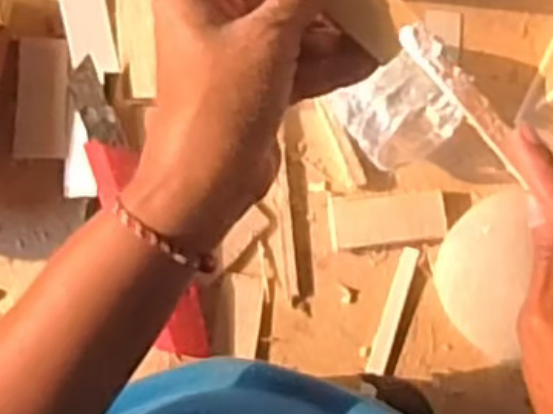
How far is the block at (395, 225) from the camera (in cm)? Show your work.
Opposite edges: (328, 225), (448, 215)
Real span: about 7.3 cm
Span in the image = sqrt((448 - 328)^2 + (225 - 215)^2) = 120 px
Focal length: about 900 px
Depth = focal length * real span / span in the image = 900 * 7.3 / 120 = 54.8 cm
